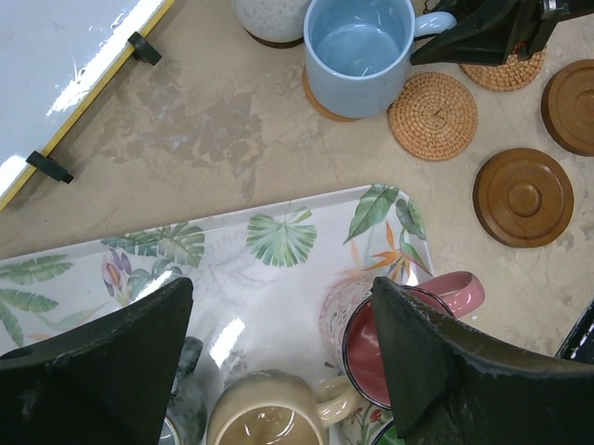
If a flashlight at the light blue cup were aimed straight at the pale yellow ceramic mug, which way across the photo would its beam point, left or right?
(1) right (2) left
(2) left

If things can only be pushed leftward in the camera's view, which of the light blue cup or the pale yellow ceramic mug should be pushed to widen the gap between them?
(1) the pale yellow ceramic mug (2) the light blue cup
(1) the pale yellow ceramic mug

